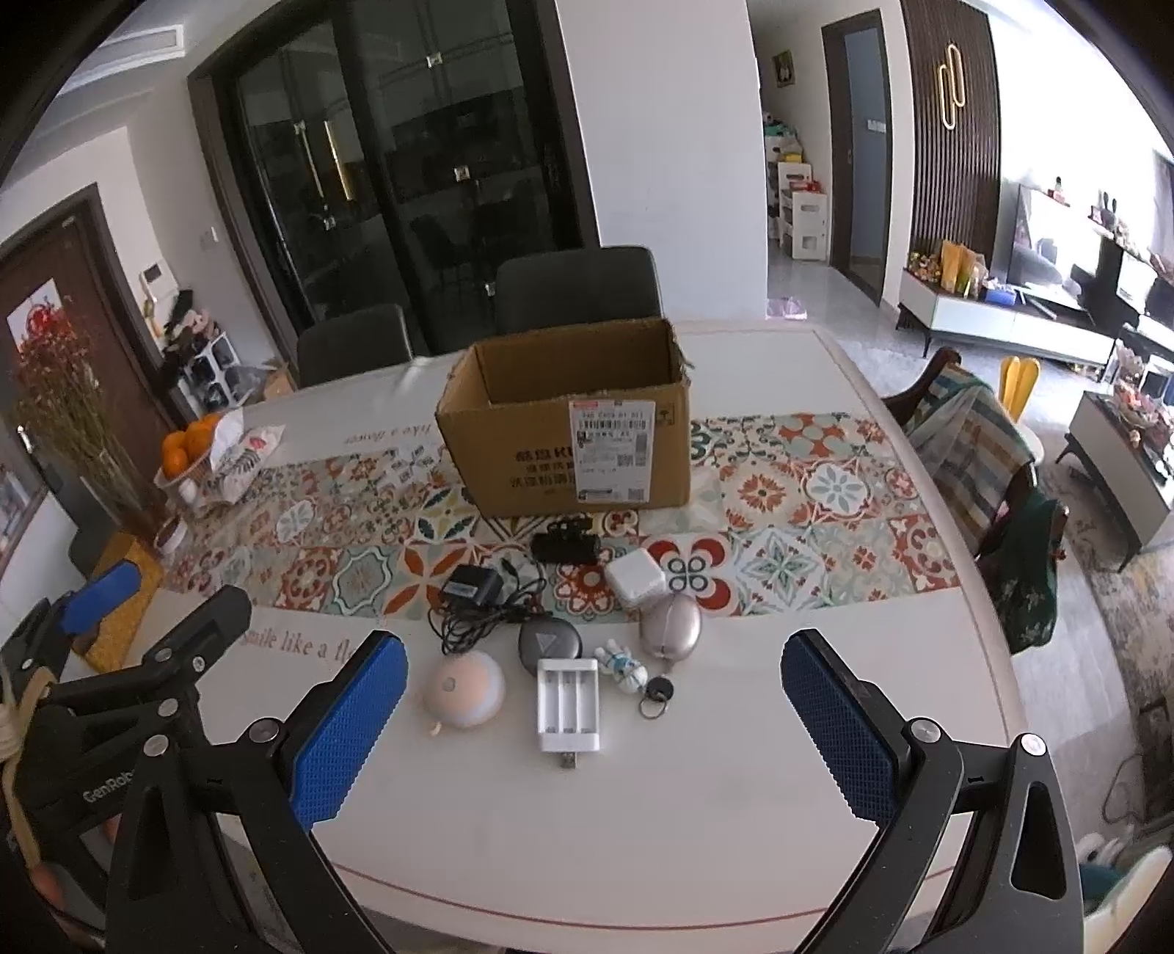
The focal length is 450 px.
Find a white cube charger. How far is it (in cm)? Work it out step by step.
Position in the image: (635, 580)
Endpoints: (614, 592), (660, 566)
Size in pixels = sqrt((660 - 614)^2 + (592 - 566)^2) = 53 px
Actual size ≈ 4.7 cm
Distance = focal length * actual size / size in pixels = 450 * 4.7 / 53 = 39.9 cm
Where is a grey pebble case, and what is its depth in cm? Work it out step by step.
Position in the image: (547, 646)
Endpoints: (518, 653), (575, 628)
Size in pixels = sqrt((575 - 518)^2 + (653 - 628)^2) = 62 px
Actual size ≈ 5.3 cm
Distance = focal length * actual size / size in pixels = 450 * 5.3 / 62 = 38.5 cm
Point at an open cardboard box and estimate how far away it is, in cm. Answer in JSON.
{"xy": [571, 431], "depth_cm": 40.6}
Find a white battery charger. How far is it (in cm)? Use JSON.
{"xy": [569, 705], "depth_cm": 33.0}
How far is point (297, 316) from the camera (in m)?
1.707
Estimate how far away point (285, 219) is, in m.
1.370
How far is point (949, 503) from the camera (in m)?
0.484
